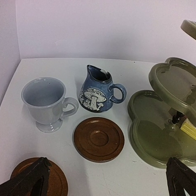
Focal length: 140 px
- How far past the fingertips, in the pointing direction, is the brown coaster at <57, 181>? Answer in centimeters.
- Along the gripper's pointing direction, the brown coaster at <57, 181> lies ahead of the fingertips by 5.8 centimeters.
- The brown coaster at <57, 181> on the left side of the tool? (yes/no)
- yes
